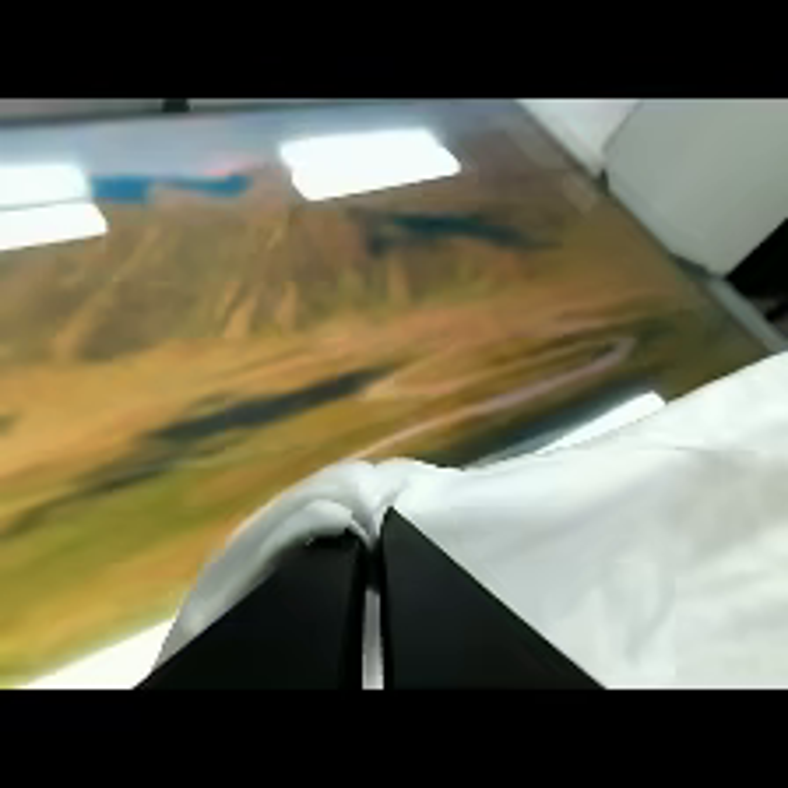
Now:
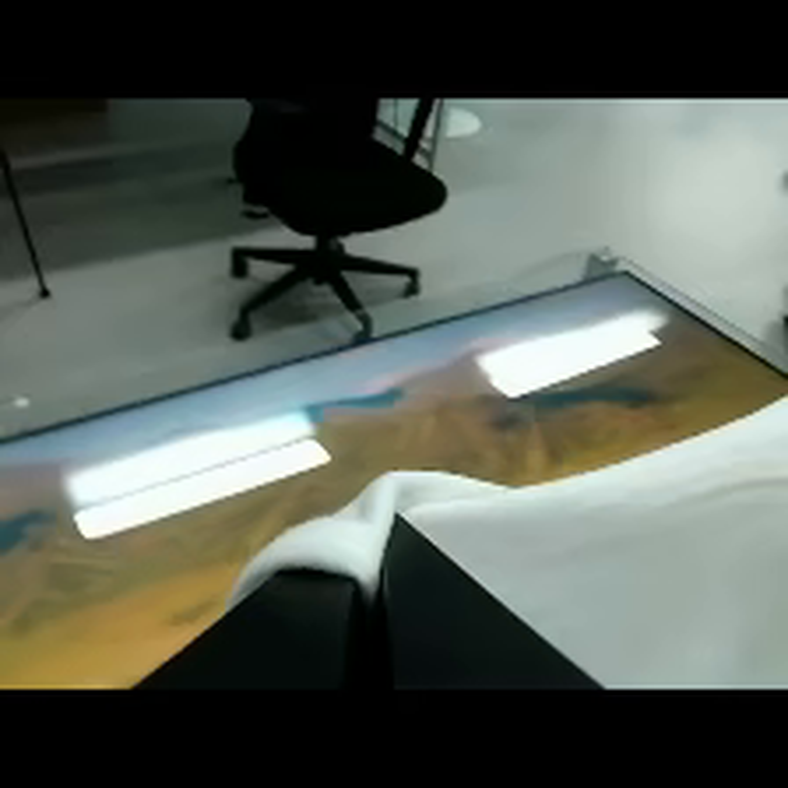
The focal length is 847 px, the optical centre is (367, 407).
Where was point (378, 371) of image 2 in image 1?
[219, 148]
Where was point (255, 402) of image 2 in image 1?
[58, 160]
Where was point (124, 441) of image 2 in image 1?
out of view
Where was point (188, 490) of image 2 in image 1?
out of view
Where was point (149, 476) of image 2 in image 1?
out of view
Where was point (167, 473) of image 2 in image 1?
out of view
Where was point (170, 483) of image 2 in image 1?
out of view
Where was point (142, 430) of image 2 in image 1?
out of view
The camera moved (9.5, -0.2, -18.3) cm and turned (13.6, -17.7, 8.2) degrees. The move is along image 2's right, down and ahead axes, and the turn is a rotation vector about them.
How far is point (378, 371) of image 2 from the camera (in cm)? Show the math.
Match in image 1: (219, 148)
Lens distortion: small
Without the rotation = (219, 148) rotated by (-13.6, 17.7, -8.2) degrees = (464, 363)
Parallax in x = 464 - 378 = 86 px
Pixels from centre = 464 - 367 = 97 px
Depth = (focal length * move right - pixels from centre * move ahead) / parallax = (847 * 9.5 - 97 * (-18.3)) / 86 = (8046.5 - (-1775.1)) / 86 = 9821.6 / 86 = 114.2 cm
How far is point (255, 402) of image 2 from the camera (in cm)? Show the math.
Match in image 1: (58, 160)
Lens distortion: small
Without the rotation = (58, 160) rotated by (-13.6, 17.7, -8.2) degrees = (323, 401)
Parallax in x = 323 - 255 = 68 px
Pixels from centre = 323 - 367 = -44 px
Depth = (focal length * move right - pixels from centre * move ahead) / parallax = (847 * 9.5 - (-44) * (-18.3)) / 68 = (8046.5 - 805.2) / 68 = 7241.3 / 68 = 106.5 cm
